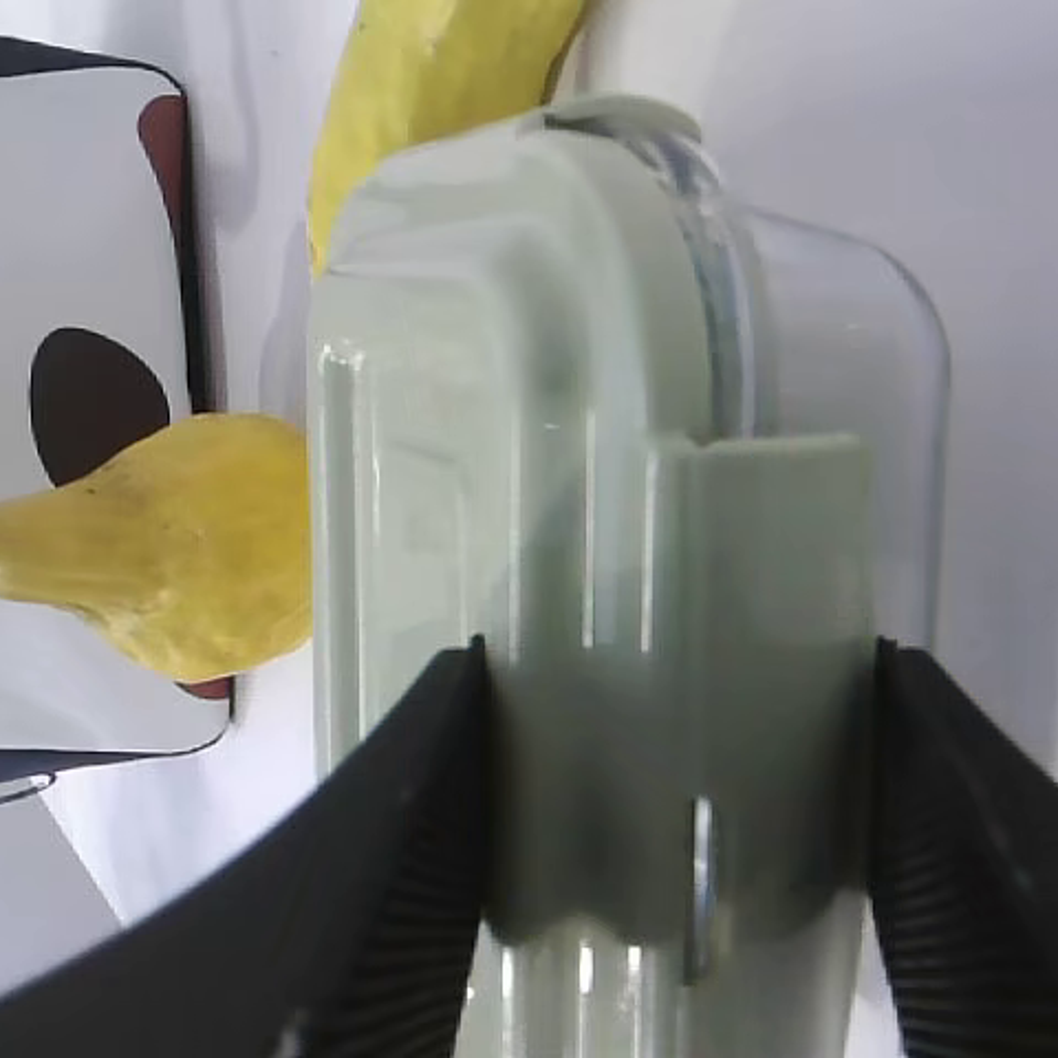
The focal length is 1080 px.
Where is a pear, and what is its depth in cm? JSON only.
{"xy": [177, 549], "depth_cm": 26.9}
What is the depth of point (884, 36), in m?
0.153
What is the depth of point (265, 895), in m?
0.073
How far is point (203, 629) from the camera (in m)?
0.279
